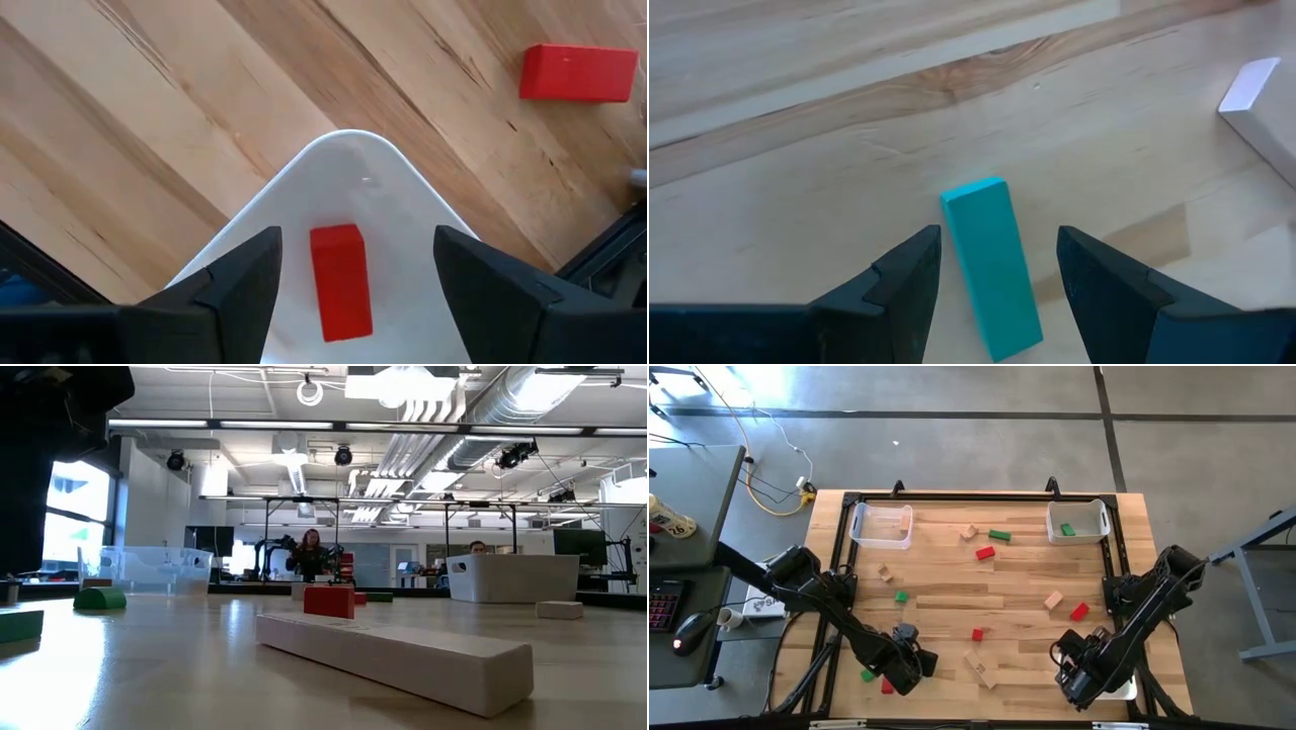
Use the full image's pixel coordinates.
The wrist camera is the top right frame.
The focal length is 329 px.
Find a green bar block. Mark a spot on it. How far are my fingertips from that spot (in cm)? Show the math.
Where the fingertips would meet: at (1005, 242), depth ≈ 11.0 cm
Green bar block: at (990, 265), depth ≈ 12.9 cm
Ahead = object depth − fingertip depth = 12.9 − 11.0 = 1.9 cm
Right of the fingertips ≈ -0.4 cm
Down from the fingertips ≈ 1.2 cm
Straight-line distance = √(ahead² + right² + down²) = √(1.9² + (-0.4)² + 1.2²) = 2.3 cm
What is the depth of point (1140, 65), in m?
0.149
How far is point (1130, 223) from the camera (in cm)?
16.2
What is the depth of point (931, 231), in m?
0.100
